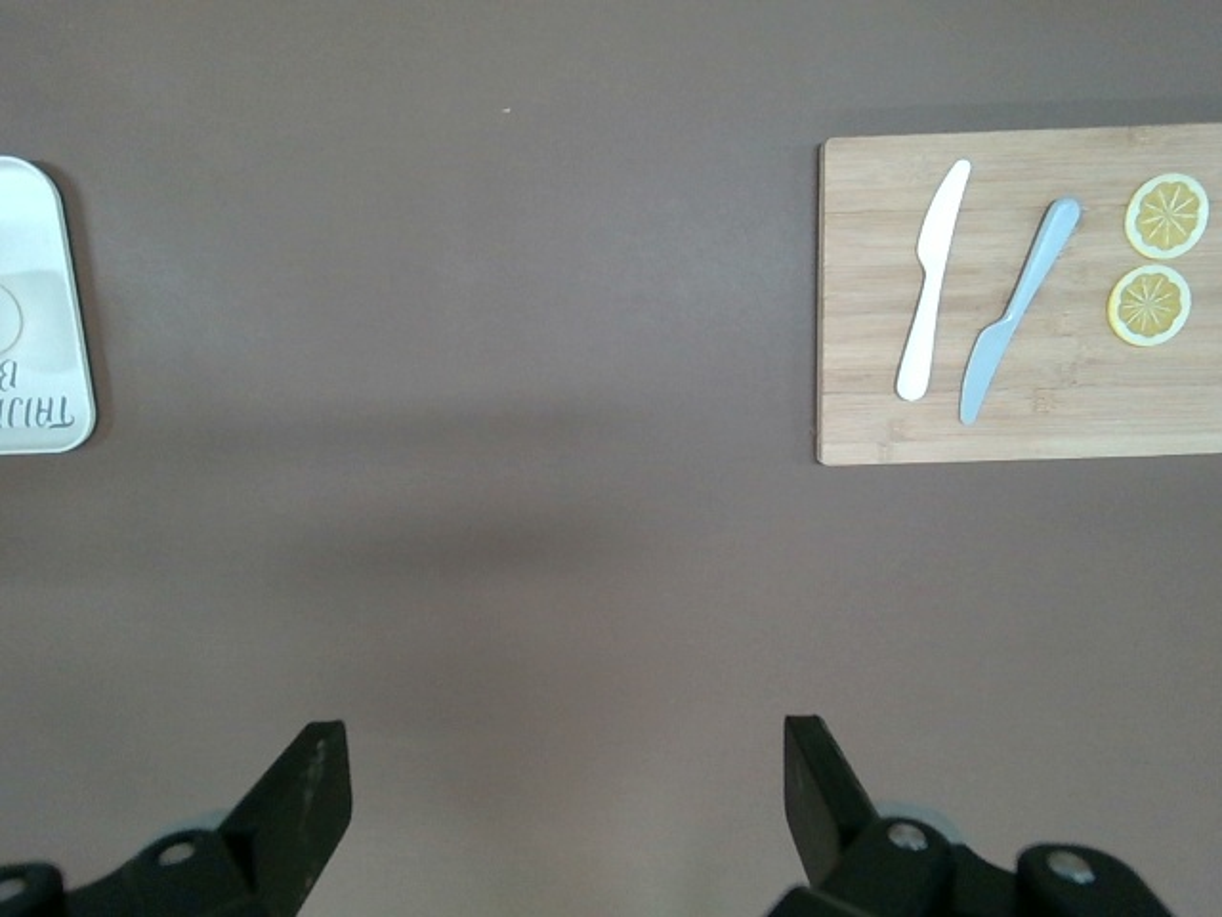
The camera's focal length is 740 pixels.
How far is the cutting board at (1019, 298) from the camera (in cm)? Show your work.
Actual span ≈ 23.7 cm
Edge pixels: (1015, 131), (1024, 458)
Span in pixels = sqrt((1024 - 1015)^2 + (458 - 131)^2) = 327 px
Distance = focal length * actual span / span in pixels = 740 * 23.7 / 327 = 53.6 cm
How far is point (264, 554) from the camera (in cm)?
59.8
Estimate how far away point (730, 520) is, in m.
0.586
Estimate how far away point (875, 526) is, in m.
0.585
